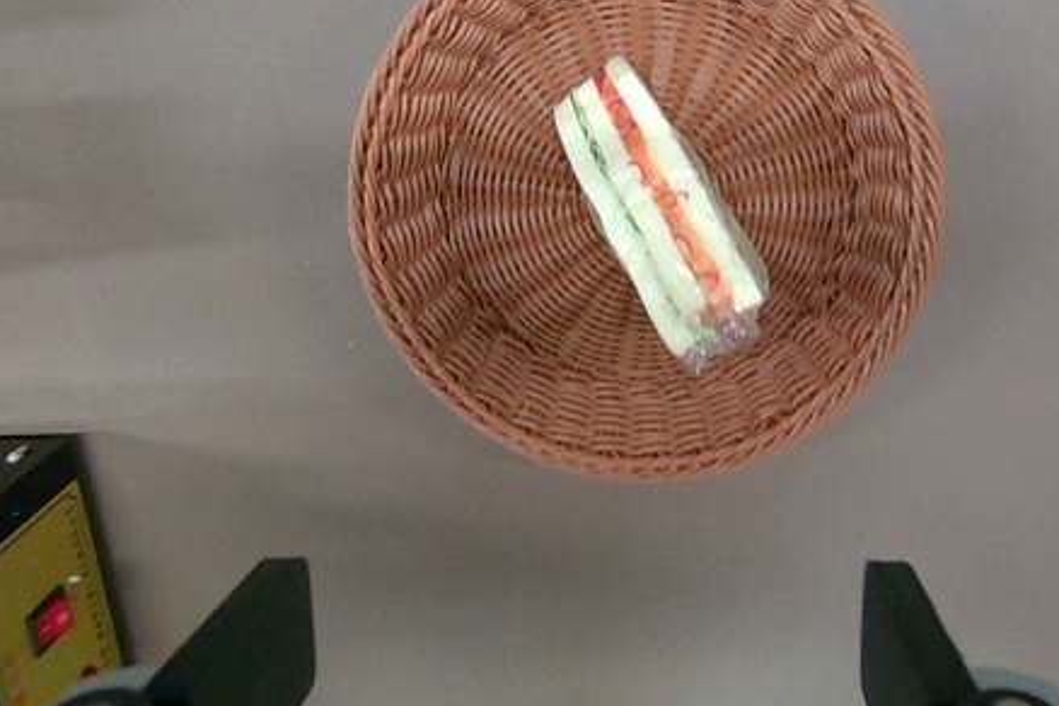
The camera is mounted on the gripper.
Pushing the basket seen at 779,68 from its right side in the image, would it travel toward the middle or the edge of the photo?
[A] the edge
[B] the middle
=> B
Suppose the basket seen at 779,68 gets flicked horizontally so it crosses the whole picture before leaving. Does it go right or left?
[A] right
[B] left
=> B
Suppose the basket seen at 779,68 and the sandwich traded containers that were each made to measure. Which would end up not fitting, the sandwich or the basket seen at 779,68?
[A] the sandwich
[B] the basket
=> B
